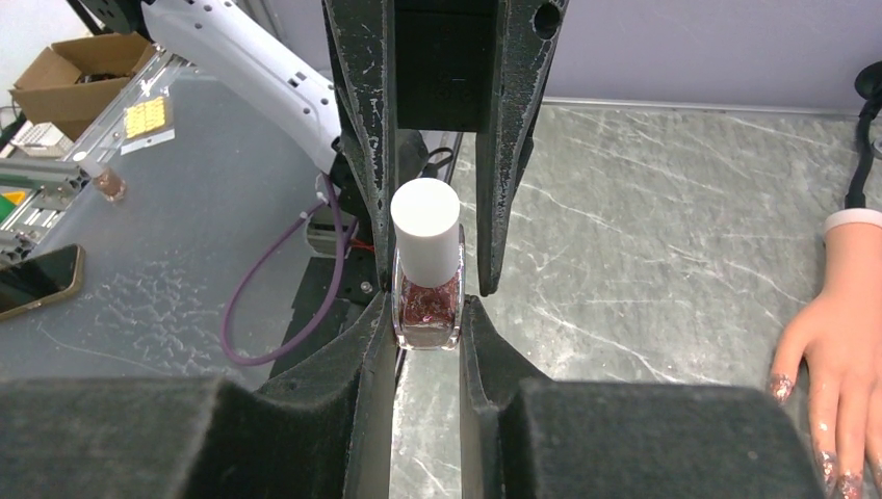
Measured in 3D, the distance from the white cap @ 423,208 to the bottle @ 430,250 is 1 cm.
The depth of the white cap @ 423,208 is 10 cm.
